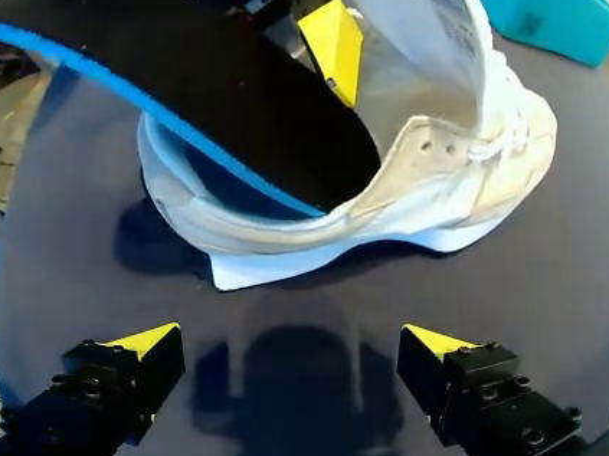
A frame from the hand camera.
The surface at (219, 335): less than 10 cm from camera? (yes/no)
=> No
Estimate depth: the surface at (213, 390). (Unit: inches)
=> 6.7 in from the camera.
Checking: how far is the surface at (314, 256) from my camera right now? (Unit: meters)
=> Roughly 0.177 m.
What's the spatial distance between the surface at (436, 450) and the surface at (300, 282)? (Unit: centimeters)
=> My estimate is 16.0 cm.
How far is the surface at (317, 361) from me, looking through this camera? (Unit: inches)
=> It's 7.0 in away.
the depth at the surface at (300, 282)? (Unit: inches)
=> Looks like 7.7 in.
